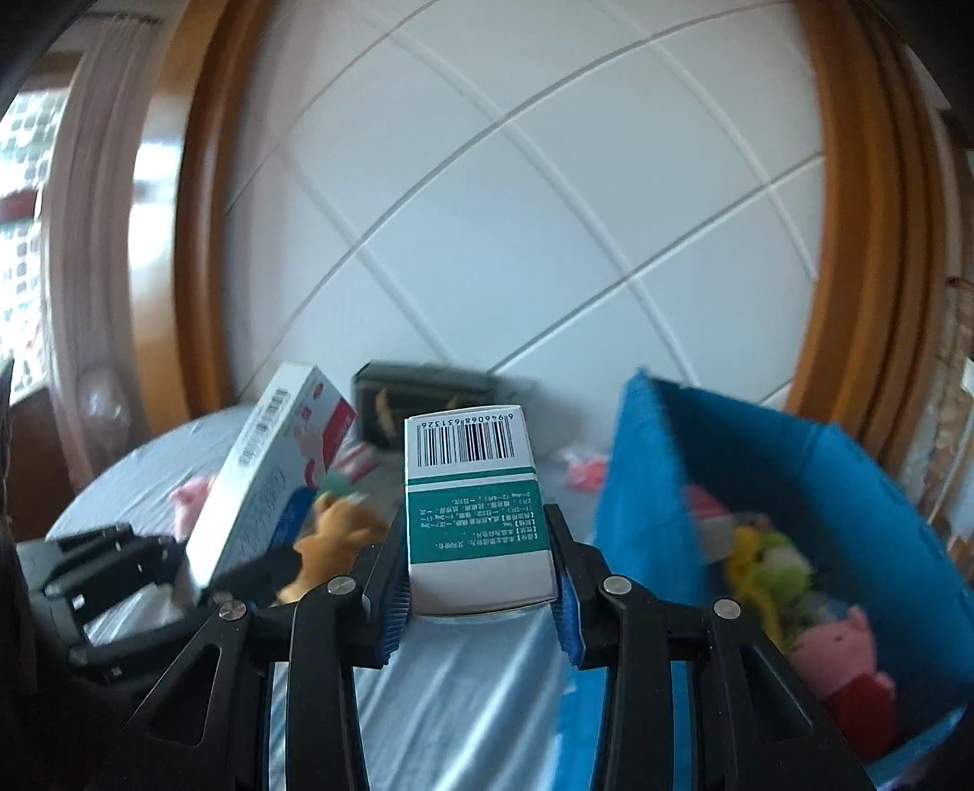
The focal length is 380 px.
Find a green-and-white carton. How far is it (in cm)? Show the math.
Position in the image: (475, 517)
Edge pixels: (406, 519), (541, 502)
Apparent span = √((541 − 406)² + (519 − 502)²) = 136 px
Physical span ≈ 3.6 cm
Depth = focal length × physical span / apparent span = 380 × 3.6 / 136 = 10.1 cm
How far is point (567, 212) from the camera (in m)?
0.65
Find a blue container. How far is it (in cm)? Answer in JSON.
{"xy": [708, 449], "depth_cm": 51.7}
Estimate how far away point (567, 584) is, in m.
0.08
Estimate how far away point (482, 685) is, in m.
0.35
